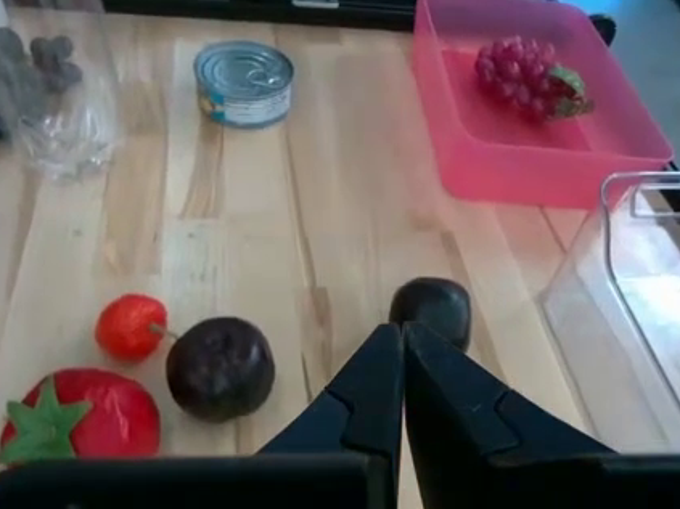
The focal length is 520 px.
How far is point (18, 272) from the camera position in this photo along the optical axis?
13.49 inches

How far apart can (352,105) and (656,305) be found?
1.039 feet

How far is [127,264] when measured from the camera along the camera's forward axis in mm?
357

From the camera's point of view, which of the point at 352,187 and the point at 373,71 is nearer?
the point at 352,187

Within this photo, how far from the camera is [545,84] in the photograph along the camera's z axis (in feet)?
1.602

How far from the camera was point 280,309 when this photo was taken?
352mm

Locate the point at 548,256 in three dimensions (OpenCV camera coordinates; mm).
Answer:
(169, 1, 416)

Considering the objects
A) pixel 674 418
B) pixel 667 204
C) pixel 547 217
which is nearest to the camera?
pixel 674 418

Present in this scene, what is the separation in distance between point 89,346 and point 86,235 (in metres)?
0.088

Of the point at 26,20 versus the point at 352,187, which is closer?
the point at 26,20

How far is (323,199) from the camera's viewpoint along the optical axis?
0.420 meters

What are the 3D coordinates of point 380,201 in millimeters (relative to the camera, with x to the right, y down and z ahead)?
(33, -43, 428)

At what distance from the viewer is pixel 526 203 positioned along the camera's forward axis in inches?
17.54

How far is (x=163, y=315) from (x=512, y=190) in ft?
0.946

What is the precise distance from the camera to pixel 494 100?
1.756ft

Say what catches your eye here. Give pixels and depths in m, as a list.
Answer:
- dark plum (221,368): 0.268 m
- dark ball (431,305): 0.308 m

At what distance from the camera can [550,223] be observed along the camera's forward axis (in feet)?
1.441

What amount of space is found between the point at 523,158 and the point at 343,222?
0.148 meters
